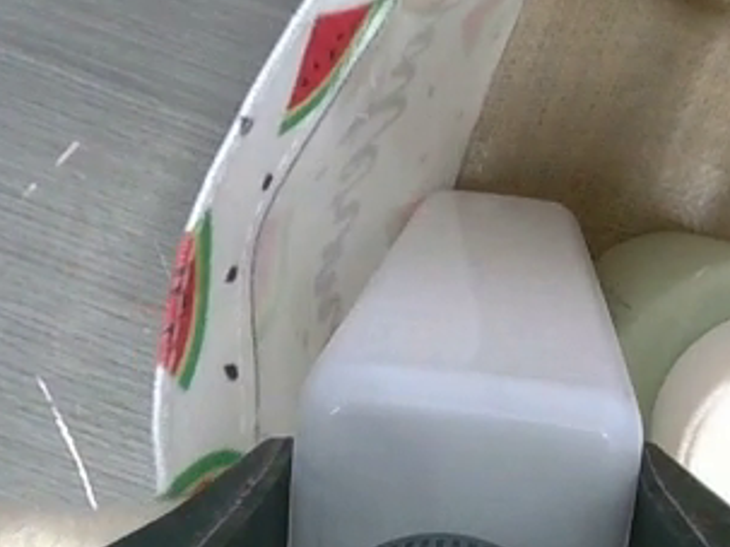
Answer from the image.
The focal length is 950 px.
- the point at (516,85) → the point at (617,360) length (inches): 7
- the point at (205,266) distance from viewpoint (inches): 7
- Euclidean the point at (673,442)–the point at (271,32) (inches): 8
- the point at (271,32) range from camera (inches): 12
